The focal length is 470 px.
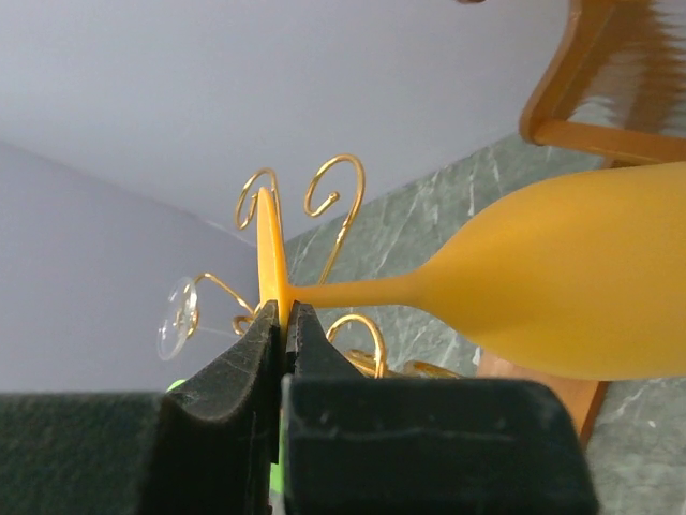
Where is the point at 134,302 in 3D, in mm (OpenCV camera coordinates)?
(-375, 80, 808)

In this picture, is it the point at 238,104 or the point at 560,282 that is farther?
the point at 238,104

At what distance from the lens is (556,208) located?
16.9cm

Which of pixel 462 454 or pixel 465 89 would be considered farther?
pixel 465 89

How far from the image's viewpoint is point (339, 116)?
62.7cm

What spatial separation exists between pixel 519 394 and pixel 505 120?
633 mm

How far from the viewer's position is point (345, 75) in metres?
0.562

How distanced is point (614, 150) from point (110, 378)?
2.505ft

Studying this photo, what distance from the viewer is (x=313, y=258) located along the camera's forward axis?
34.28 inches

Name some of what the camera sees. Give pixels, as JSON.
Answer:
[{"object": "orange wine glass bowl", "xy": [597, 284]}]

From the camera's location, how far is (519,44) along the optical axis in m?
0.502

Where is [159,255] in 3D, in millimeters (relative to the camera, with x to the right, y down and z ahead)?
(-351, -3, 862)

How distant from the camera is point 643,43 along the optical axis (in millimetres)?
403

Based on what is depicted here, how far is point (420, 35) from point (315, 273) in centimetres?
45.8

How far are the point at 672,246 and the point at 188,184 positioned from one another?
0.779 m

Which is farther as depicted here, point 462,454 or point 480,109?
point 480,109

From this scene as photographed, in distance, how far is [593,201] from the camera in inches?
6.58

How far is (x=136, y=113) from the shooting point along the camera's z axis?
0.652 metres
